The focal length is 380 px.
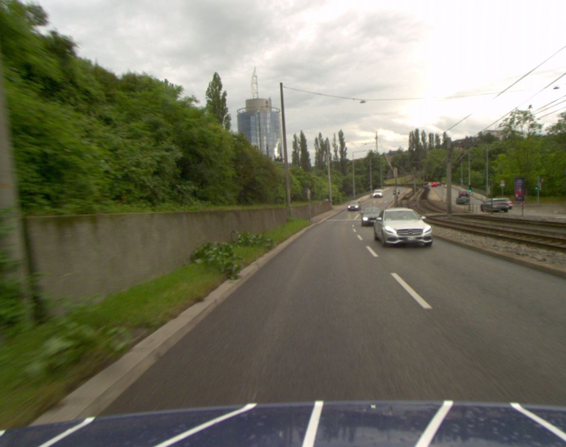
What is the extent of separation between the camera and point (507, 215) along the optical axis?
30.7 m

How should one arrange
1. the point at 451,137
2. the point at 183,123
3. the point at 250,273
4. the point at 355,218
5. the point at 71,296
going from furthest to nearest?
the point at 355,218 > the point at 451,137 > the point at 183,123 > the point at 250,273 > the point at 71,296

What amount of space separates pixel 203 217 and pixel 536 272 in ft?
27.7

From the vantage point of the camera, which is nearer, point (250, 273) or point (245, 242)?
point (250, 273)

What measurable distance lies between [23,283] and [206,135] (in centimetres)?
746

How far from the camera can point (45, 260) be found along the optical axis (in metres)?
4.93

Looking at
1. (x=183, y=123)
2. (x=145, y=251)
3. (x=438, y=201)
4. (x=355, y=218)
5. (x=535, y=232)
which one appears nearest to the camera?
(x=145, y=251)

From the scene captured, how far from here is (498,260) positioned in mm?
10181

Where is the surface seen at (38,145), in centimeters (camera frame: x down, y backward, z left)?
(-135, -695, 412)

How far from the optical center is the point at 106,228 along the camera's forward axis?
20.6ft

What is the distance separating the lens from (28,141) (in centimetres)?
651

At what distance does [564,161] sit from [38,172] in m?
61.9

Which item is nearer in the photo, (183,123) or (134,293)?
(134,293)

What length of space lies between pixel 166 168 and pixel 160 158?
70 centimetres

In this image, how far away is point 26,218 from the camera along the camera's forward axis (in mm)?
5233

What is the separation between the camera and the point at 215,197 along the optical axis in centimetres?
1627

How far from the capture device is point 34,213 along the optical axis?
5.87 m

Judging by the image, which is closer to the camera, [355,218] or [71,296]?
[71,296]

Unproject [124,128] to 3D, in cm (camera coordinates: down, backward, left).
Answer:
(-282, -1171, 459)

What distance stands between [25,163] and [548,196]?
6772 cm

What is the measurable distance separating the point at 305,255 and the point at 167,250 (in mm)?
6047

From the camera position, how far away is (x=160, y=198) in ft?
34.1

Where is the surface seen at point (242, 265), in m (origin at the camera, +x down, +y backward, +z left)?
(1.02, -9.70, 0.95)
